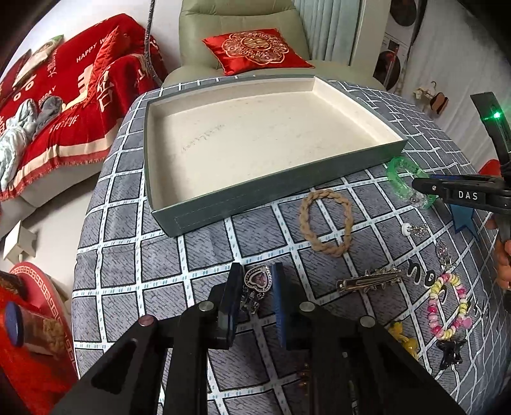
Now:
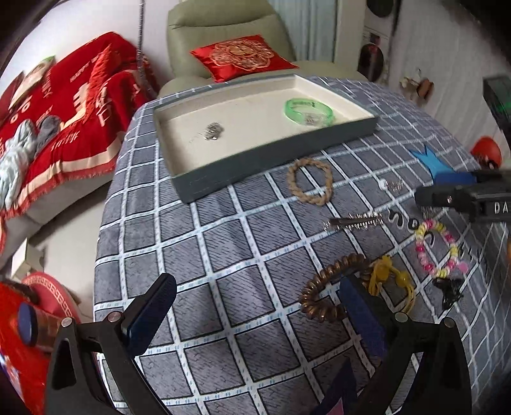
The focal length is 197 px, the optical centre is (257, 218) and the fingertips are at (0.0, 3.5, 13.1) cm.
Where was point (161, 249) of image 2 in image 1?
[142, 291]
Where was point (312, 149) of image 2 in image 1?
[331, 176]
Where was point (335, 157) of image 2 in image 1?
[357, 189]
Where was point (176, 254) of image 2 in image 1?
[159, 302]
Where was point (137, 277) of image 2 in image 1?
[116, 320]
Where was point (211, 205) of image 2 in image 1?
[202, 244]
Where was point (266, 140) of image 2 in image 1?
[277, 166]
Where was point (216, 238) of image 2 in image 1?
[206, 290]
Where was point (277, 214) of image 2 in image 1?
[283, 266]
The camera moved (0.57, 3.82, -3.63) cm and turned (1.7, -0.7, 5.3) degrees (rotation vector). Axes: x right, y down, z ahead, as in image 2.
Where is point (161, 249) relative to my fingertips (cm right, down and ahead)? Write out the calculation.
Same point in image 1: (142, 291)
Lens distortion: too large to triangulate
Estimated depth ≈ 15.3 cm
Right of the camera ≈ -8.2 cm
Down from the camera ≈ 2.7 cm
Offset = (right, down, depth) − fingertips = (-8.2, 2.7, 15.3) − (0.0, 3.5, 13.1) = (-8.2, -0.8, 2.2) cm
Between the fingers? no
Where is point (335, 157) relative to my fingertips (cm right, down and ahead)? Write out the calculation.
Same point in image 1: (357, 189)
Lens distortion: large, but it mostly cancels out here
Without the rotation = (357, 189) rotated by (-1.7, 0.7, -5.3) degrees = (357, 186)
Shift in y = 186 − 157 = 29 px
Pixels from centre = 186 − 218 = -32 px
Depth = (focal length × move down − pixels from centre × move ahead) / shift = (197 × 3.82 − (-32) × (-3.63)) / 29 = (752.54 − 116.16) / 29 = 636.38 / 29 = 21.9 cm
Right of the camera ≈ 9.5 cm
Down from the camera ≈ -7.4 cm
Offset = (right, down, depth) − fingertips = (9.5, -7.4, 21.9) − (0.0, 3.5, 13.1) = (9.5, -10.9, 8.8) cm
Between the fingers? no
